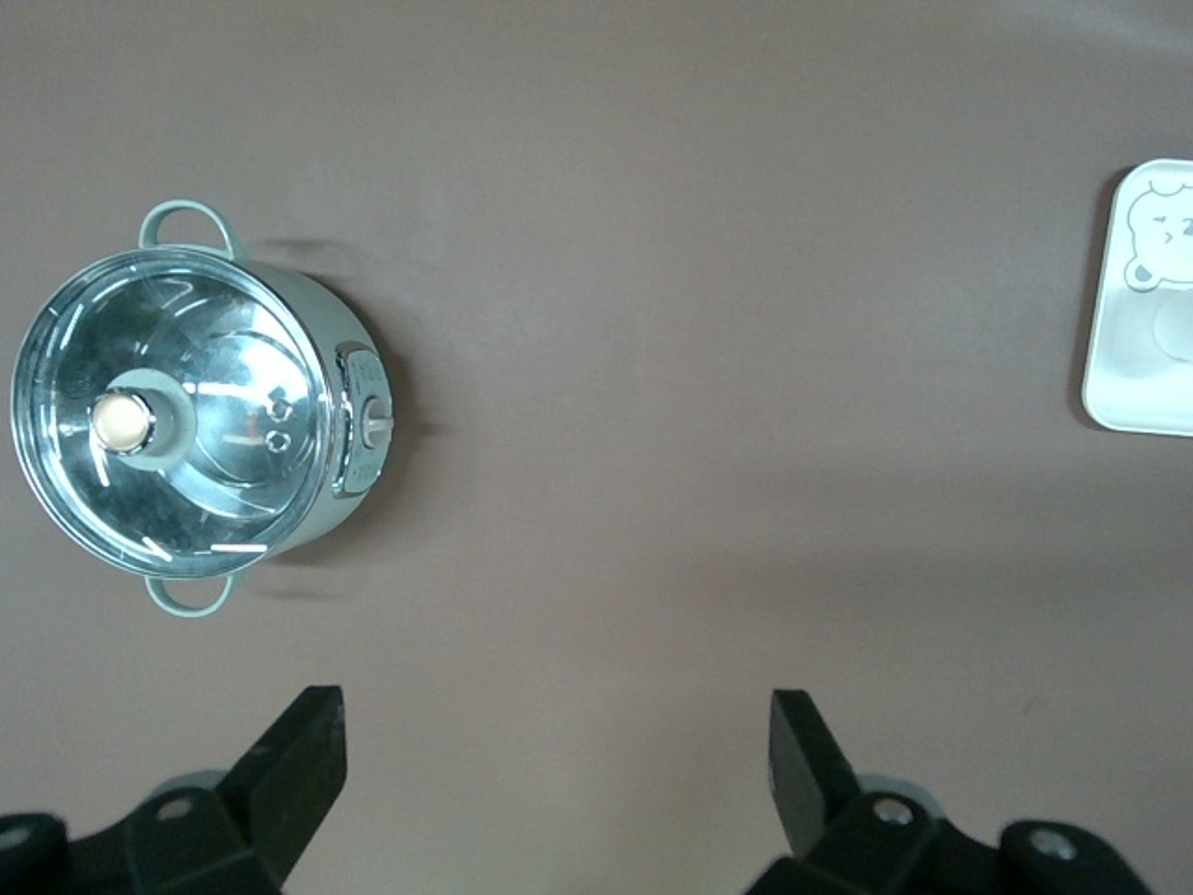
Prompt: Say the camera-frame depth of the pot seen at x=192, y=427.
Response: approx. 491 mm

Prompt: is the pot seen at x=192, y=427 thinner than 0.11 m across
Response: no

